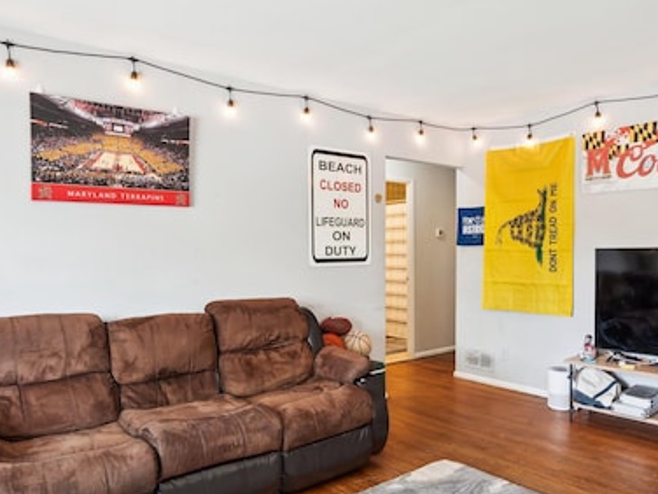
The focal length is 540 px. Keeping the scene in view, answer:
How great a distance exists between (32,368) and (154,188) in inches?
49.1

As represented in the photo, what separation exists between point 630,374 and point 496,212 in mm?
1853

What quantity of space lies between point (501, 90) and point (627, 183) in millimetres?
1203

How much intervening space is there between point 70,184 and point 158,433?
156cm

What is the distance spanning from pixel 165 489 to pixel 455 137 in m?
3.95

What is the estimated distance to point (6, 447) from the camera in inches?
99.7

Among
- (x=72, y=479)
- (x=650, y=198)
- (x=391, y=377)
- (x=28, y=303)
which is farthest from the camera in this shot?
(x=391, y=377)

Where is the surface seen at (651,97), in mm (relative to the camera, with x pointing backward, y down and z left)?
(-3772, -1109, -2391)

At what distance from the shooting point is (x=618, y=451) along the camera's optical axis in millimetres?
3233

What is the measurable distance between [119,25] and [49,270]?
1389 mm

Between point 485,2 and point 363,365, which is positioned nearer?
point 485,2

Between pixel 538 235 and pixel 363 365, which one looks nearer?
pixel 363 365

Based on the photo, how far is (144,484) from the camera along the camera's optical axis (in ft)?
7.81

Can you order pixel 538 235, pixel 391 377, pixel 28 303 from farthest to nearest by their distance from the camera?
pixel 391 377, pixel 538 235, pixel 28 303

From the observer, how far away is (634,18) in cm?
271

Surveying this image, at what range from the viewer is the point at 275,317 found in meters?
3.64

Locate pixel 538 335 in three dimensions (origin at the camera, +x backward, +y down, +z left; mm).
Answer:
(-4542, 781, -1852)

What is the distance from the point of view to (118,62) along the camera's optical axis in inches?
137

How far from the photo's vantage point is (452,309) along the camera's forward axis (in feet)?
21.9

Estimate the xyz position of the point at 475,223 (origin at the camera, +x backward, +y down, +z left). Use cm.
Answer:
(-508, -23, -142)

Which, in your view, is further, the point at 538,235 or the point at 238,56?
the point at 538,235

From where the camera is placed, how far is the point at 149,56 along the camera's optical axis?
3.57 meters

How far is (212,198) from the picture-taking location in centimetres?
378
